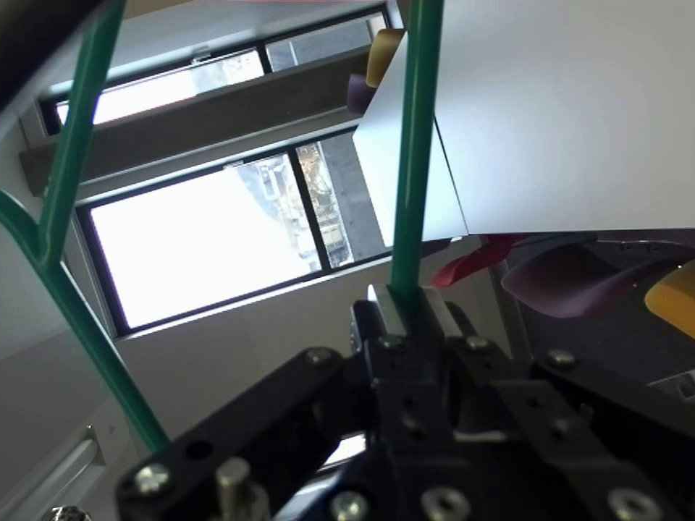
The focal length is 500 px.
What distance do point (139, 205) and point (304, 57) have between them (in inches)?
65.60

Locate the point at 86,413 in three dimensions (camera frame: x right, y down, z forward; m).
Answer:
(-1.142, 0.671, 2.083)

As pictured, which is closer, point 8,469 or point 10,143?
point 8,469

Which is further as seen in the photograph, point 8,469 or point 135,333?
point 135,333

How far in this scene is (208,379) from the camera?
345.7 centimetres

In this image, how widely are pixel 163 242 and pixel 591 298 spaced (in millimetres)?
3093

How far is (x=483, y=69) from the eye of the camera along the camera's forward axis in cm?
132.1

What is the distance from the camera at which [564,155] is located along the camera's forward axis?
1.096 meters

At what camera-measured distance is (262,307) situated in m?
3.509

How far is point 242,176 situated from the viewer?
3.651 meters

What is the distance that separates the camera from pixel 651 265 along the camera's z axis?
115.9 cm

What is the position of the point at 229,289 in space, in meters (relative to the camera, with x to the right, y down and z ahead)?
(-0.891, 0.214, 3.655)

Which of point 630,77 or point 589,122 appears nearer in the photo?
point 630,77

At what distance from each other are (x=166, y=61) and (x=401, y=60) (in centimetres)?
231.7

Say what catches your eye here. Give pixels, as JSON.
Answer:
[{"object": "green hanger", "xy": [418, 145]}]

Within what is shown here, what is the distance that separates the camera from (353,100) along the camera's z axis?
2826 millimetres

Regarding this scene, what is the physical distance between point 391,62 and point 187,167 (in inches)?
73.83

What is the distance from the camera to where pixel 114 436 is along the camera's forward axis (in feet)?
7.535
